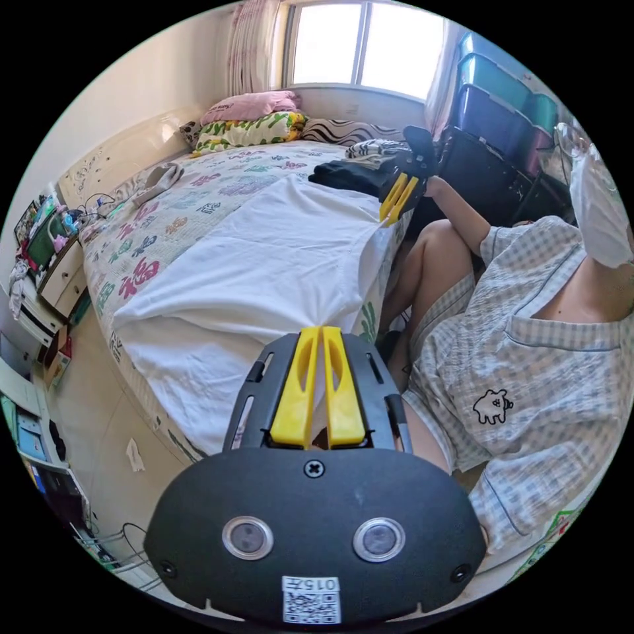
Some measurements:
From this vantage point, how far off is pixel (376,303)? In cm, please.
38

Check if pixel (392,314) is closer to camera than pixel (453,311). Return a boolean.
False

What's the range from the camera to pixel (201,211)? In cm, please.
41

